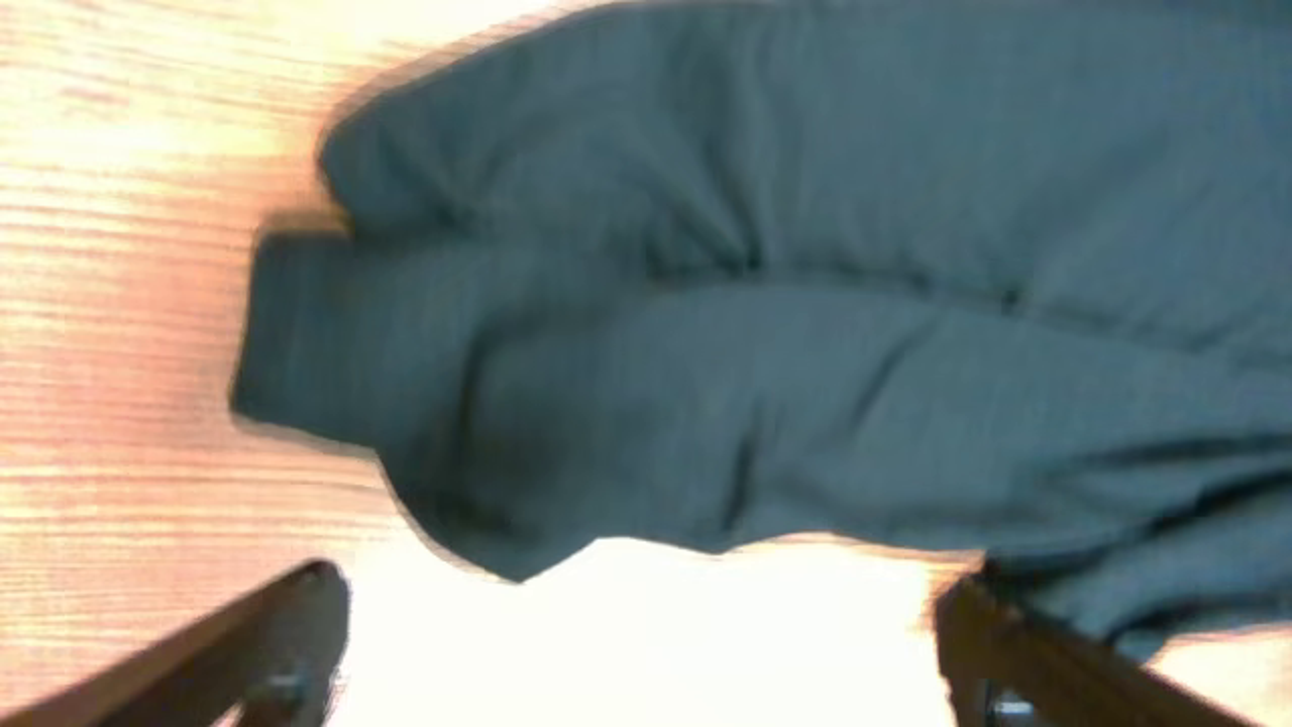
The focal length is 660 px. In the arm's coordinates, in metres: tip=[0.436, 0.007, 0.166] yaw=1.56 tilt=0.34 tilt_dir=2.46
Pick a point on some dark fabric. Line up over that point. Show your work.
Dark fabric: at (810, 265)
Where the gripper would land: (555, 371)
Error right in the picture ≈ 0.108 m
Error up in the picture ≈ 0.040 m
Picture right, in the arm's axes = (cos(yaw), sin(yaw)) = (cos(1.56), sin(1.56)) = (0.011, 1.000)
Picture up, in the arm's axes = (-sin(yaw), cos(yaw)) = (-1.000, 0.011)
Move = error right × picture right + error up × picture up = 0.108 × (0.011, 1.000) + 0.040 × (-1.000, 0.011) = (-0.039, 0.108) m
New position = tip + move = (0.436, 0.007) + (-0.039, 0.108) = (0.397, 0.115) m
Length of the move = √((-0.039)² + 0.108²) = 0.115 m
Lined up before the move (within 0.02 m)? 0.115 ≥ 0.02, so no
